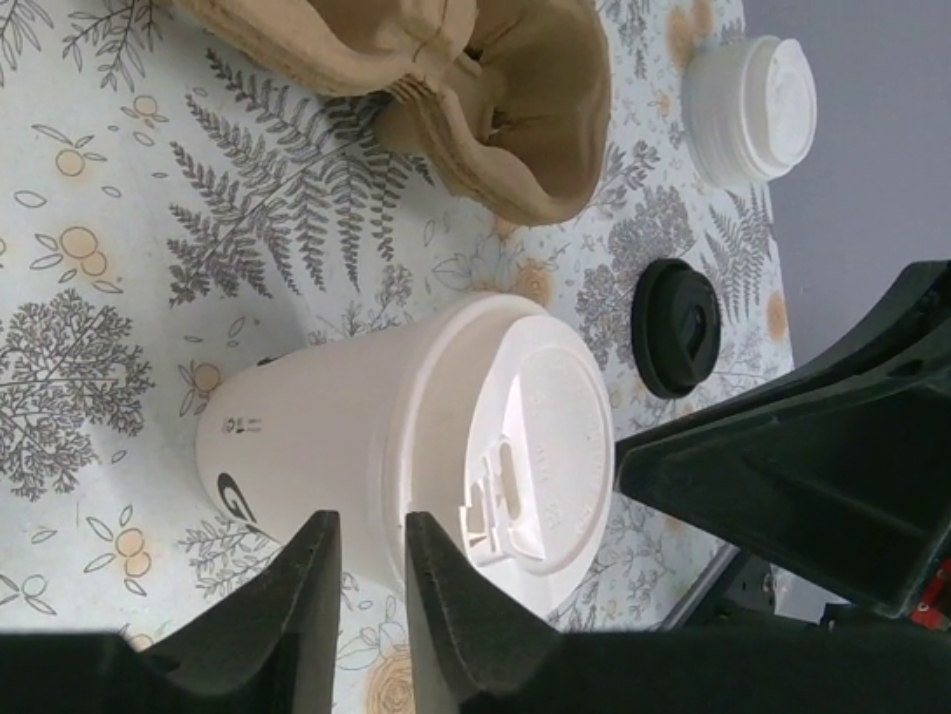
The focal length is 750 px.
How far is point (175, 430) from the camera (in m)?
0.254
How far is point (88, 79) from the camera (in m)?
0.231
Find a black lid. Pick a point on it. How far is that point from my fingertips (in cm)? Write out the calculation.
Where the fingertips would meet: pixel (374, 516), depth ≈ 14.9 cm
Black lid: pixel (677, 313), depth ≈ 45.3 cm
Ahead = object depth − fingertip depth = 45.3 − 14.9 = 30.4 cm
Right of the fingertips ≈ 17.9 cm
Down from the fingertips ≈ -8.4 cm
Total distance = √(ahead² + right² + down²) = √(30.4² + 17.9² + (-8.4)²) = 36.3 cm
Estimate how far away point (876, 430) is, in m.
0.204
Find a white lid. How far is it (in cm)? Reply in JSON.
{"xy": [538, 449], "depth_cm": 19.3}
